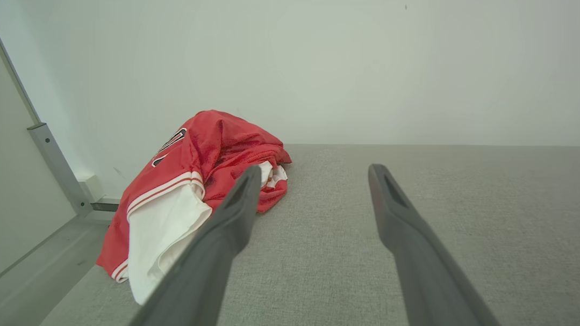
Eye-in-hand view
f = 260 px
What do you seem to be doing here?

Probably handling or folding a garment.

Estimate the distance from the camera to the garment near (x=193, y=192).

about 31.1 cm

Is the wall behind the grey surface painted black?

No, the wall is a plain whitish colour.

How far does pixel (x=381, y=133) lie from the point of view of this shot?

about 65.7 cm

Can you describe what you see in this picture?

A crumpled red and white piece of fabric lies on a grey surface in front of a pale wall, with two dark gripper fingers in the foreground.

Pixel (x=278, y=165) and the metal frame post near (x=56, y=167): which of them is farther from the lens?

the metal frame post near (x=56, y=167)

